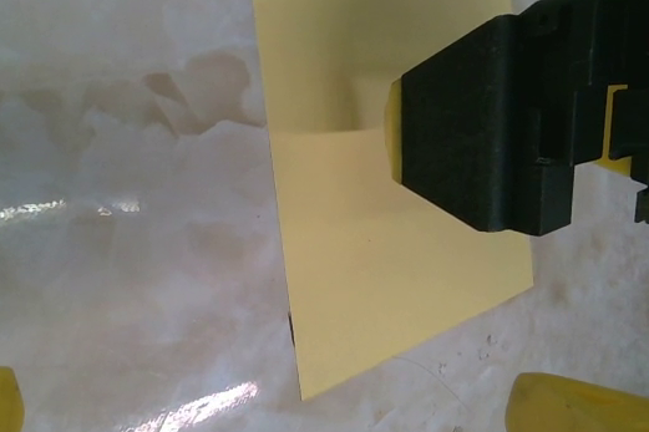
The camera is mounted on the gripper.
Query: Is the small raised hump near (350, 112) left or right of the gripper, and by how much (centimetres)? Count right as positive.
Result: 3.6
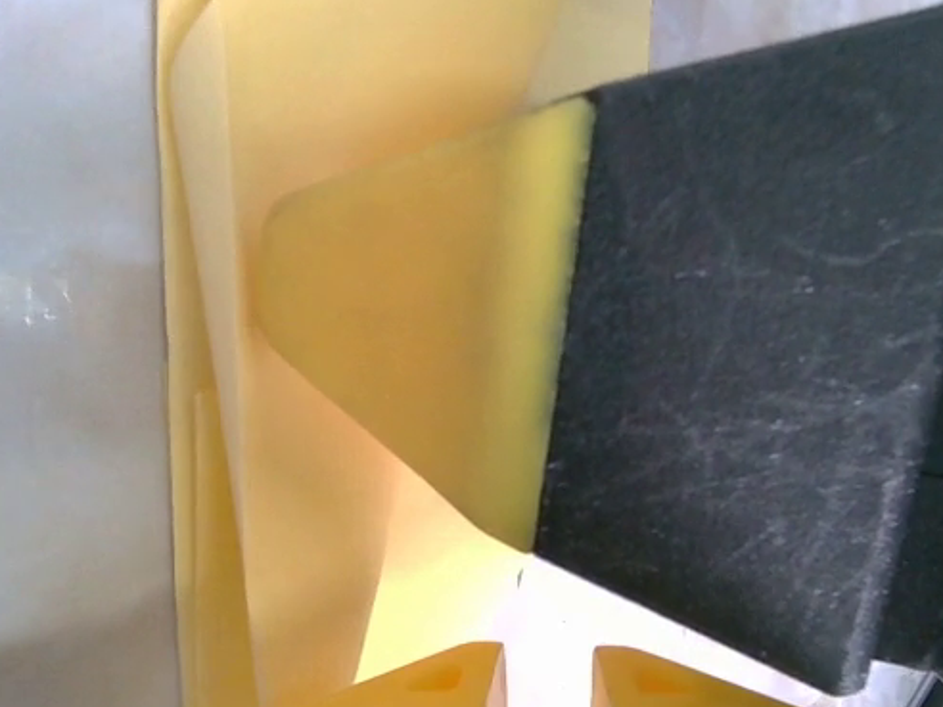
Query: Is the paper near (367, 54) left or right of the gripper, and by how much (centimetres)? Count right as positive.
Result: -2.4
